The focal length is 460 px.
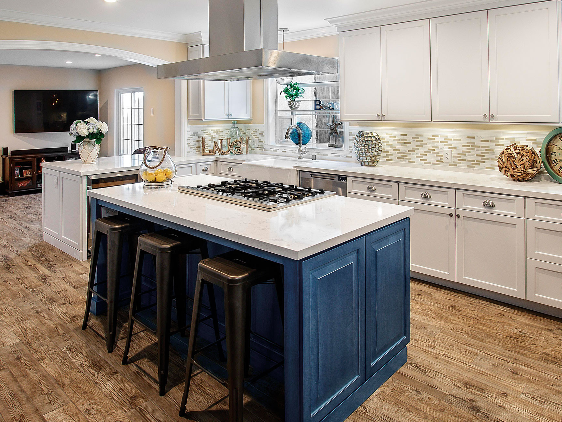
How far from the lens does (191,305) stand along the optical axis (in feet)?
9.99

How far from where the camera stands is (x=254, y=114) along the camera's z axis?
632cm

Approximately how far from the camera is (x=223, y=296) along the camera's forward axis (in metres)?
2.73

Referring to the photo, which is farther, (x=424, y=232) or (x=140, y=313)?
(x=424, y=232)

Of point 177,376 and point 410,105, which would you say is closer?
point 177,376

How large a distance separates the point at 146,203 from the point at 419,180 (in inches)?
89.5

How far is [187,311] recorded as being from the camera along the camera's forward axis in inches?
120

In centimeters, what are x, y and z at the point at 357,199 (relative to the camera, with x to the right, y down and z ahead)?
(48, -7, 292)

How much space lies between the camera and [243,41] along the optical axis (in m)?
2.86

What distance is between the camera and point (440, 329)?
10.4 ft

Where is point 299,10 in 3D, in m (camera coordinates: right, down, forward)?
(0.18, -1.98, 4.53)

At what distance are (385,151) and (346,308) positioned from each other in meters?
3.11

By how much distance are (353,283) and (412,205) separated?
194cm

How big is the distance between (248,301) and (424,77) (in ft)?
9.99

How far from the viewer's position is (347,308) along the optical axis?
2.16 metres

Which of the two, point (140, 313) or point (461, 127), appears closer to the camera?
point (140, 313)

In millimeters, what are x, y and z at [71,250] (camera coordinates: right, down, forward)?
(-2176, 410, 4614)

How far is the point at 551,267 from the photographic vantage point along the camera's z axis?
10.8 ft

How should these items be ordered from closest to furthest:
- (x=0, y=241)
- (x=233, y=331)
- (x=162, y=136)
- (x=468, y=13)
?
(x=233, y=331) → (x=468, y=13) → (x=0, y=241) → (x=162, y=136)

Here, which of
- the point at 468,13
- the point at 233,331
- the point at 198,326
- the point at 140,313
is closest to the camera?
the point at 233,331

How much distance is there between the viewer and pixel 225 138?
6.55 m

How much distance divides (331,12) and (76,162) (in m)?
3.28

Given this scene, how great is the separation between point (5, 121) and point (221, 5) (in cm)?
744
